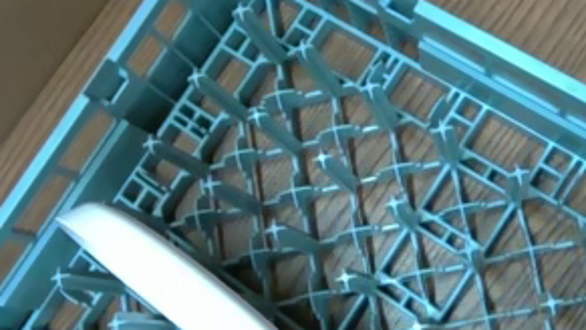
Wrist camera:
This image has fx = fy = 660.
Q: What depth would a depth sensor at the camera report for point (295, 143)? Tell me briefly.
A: Looking through the camera, point (295, 143) is about 0.498 meters away.
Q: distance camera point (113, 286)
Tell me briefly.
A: Point (113, 286) has a depth from the camera of 0.497 meters.
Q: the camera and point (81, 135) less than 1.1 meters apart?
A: Yes.
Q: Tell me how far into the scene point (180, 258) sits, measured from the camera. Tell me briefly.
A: Relative to the camera, point (180, 258) sits at a depth of 0.325 meters.
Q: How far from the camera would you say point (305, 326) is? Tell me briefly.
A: The z-distance from the camera to point (305, 326) is 0.468 meters.
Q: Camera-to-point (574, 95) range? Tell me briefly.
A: Point (574, 95) is at a depth of 0.348 meters.
